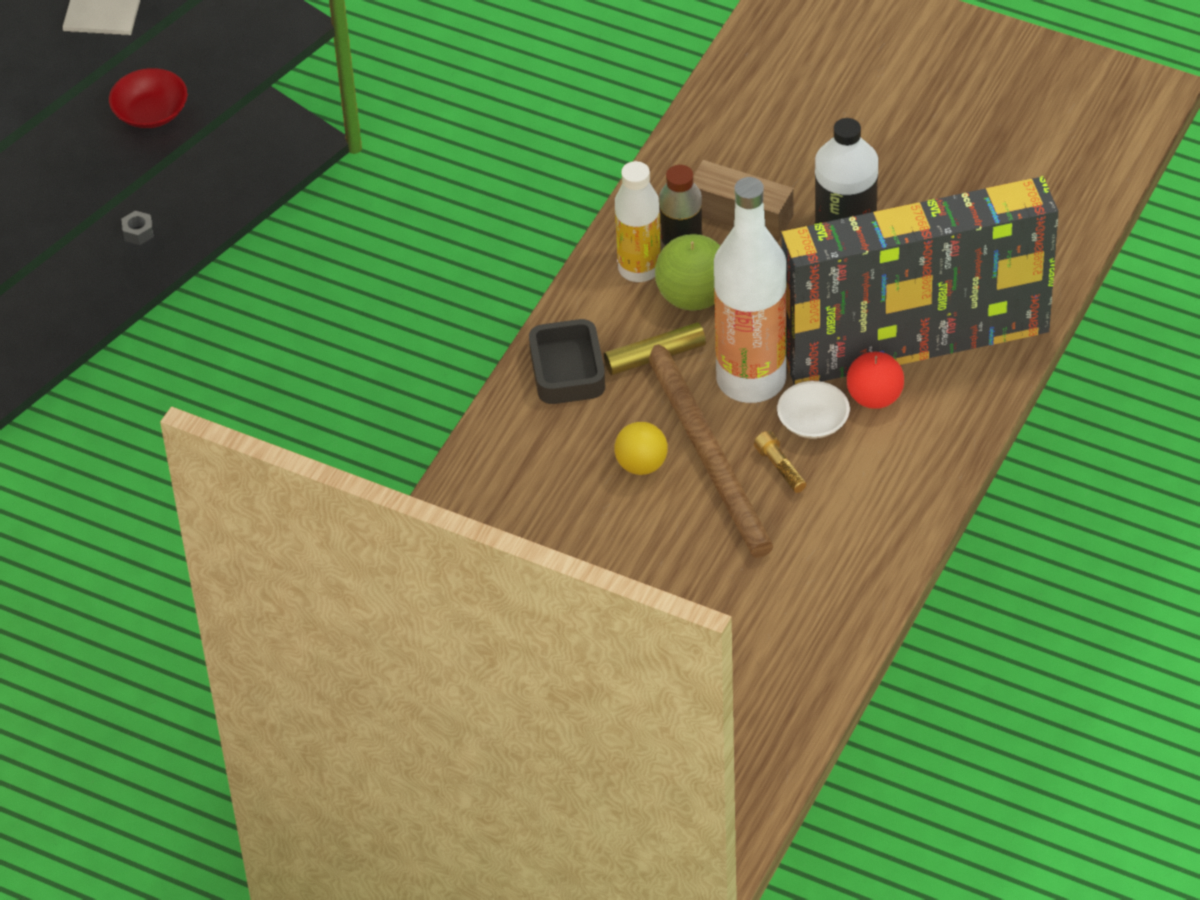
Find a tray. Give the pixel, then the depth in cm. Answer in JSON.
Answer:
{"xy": [567, 361], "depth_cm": 440.7}

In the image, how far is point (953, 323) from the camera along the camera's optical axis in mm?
4359

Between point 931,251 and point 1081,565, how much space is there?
835mm

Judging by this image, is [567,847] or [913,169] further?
[913,169]

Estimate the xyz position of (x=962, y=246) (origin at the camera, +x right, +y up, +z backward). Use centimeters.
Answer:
(38.4, 21.6, -426.5)

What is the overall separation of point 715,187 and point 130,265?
3.655ft

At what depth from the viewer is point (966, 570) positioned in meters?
4.977

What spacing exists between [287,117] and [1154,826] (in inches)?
62.80

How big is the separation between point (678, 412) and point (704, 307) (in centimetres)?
15.0

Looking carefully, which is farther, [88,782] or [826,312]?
[88,782]

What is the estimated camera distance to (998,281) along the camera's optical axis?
4.324 metres

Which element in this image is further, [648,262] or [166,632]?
[166,632]

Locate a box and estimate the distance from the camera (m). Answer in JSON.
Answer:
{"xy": [920, 279], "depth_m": 4.289}

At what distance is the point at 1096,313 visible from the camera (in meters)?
5.235

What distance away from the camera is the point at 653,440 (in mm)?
4269

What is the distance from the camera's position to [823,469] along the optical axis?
169.37 inches

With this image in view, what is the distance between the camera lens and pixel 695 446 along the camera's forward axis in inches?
169.63

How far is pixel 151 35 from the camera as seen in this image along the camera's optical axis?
4.984 metres

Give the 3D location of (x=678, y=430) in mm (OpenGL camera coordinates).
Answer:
(85, 21, -4343)
